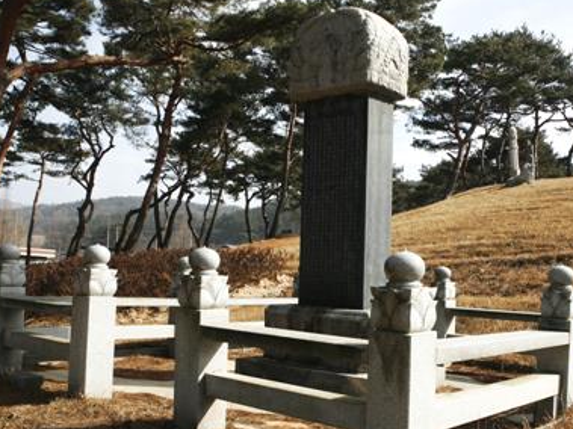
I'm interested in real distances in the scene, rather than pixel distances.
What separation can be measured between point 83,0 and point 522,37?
83.0 feet

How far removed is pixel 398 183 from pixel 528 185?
53.3 ft

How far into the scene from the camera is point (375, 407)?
3039 mm

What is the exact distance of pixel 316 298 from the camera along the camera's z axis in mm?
5348

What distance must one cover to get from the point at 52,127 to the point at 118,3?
450 inches

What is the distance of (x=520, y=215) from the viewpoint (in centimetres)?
1911

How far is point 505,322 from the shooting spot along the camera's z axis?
838 centimetres

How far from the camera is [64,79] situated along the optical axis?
2353 cm

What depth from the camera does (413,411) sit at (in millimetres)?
2927

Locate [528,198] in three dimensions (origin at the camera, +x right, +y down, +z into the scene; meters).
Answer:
(10.21, -0.67, 22.94)

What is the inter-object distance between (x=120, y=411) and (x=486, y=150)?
39.8 m

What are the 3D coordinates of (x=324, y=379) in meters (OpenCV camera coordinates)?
(0.31, 1.35, 4.51)

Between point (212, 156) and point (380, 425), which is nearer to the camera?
point (380, 425)

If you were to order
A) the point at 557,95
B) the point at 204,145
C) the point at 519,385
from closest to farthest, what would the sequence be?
the point at 519,385 → the point at 204,145 → the point at 557,95

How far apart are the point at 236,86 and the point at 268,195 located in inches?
607

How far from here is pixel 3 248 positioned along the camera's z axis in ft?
20.4

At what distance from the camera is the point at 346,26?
17.4 feet

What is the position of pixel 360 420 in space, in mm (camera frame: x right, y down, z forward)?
(426, 1182, 3140)

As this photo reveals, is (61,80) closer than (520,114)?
Yes

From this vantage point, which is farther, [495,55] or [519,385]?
[495,55]

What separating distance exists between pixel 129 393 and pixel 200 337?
1633mm

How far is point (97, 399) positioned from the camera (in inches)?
190

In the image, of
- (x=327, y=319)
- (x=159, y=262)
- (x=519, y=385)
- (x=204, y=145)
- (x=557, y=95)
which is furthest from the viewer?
(x=557, y=95)
